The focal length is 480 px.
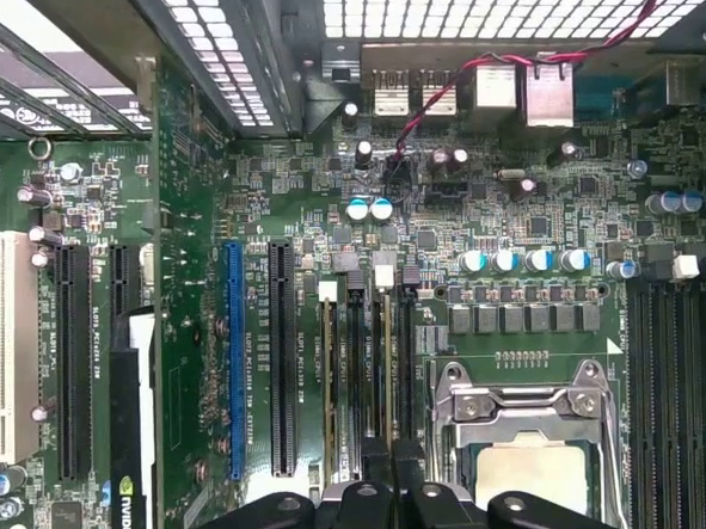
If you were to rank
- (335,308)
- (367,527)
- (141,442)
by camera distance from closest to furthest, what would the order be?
(367,527) → (141,442) → (335,308)

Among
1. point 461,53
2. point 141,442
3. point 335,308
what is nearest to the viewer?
point 141,442

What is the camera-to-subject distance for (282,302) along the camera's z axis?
0.604 feet

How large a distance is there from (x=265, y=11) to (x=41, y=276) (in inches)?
5.67

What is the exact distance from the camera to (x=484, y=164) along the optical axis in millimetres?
192

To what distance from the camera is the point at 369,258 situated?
0.189m

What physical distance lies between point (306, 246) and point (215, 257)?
4.0 cm

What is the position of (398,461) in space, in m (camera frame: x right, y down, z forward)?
(0.014, 0.059, 0.140)

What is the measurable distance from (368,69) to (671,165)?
132 mm

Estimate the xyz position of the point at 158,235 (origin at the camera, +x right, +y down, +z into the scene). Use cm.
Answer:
(-4.9, -0.7, 11.9)

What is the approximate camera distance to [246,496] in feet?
0.607

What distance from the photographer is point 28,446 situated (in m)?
0.177

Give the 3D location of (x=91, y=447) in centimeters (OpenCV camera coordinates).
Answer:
(-10.4, 7.2, 18.5)

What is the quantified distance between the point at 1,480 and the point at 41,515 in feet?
0.069

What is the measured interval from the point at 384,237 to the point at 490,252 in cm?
4.3

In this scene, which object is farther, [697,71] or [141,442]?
[697,71]

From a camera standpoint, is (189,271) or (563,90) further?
(563,90)

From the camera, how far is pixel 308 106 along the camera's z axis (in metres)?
0.190

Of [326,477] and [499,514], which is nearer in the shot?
[499,514]

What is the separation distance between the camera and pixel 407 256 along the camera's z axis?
0.190 meters

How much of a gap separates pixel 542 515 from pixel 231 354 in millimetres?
118

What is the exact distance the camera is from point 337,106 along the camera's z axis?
191 mm

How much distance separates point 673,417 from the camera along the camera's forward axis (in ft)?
0.607
